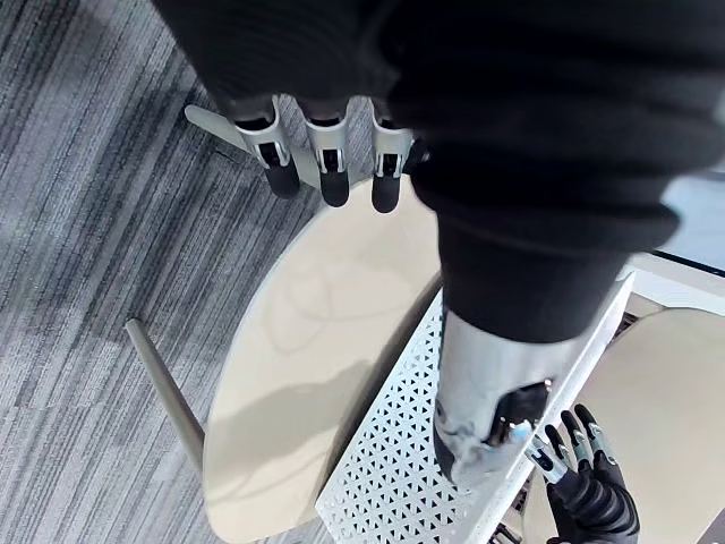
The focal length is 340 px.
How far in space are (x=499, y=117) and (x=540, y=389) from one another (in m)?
0.062

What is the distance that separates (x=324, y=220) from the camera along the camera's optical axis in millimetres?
227

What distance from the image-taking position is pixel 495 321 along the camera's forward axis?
0.067 m

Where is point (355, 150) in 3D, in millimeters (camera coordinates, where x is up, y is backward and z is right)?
(290, -747, -39)

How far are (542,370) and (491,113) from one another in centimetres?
5.4

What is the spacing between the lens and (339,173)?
15.7cm

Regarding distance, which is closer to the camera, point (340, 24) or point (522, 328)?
point (340, 24)

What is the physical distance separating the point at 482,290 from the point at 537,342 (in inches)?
0.59

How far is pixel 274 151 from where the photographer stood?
0.139 meters

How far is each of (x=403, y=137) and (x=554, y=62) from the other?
67 millimetres

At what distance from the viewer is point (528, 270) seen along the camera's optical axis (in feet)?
0.187

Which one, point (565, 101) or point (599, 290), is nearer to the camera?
point (565, 101)

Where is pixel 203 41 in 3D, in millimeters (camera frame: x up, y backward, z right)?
(35, -50, -25)

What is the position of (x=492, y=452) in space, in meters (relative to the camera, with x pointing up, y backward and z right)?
(-0.047, -0.094, 0.033)

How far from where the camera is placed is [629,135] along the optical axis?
0.038 metres

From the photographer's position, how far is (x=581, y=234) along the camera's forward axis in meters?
0.049

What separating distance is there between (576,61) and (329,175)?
0.132 m

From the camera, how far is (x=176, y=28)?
1.99 inches

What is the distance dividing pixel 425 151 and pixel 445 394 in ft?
0.208

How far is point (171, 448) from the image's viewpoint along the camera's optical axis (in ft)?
2.455

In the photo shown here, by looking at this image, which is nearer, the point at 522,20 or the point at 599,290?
the point at 522,20
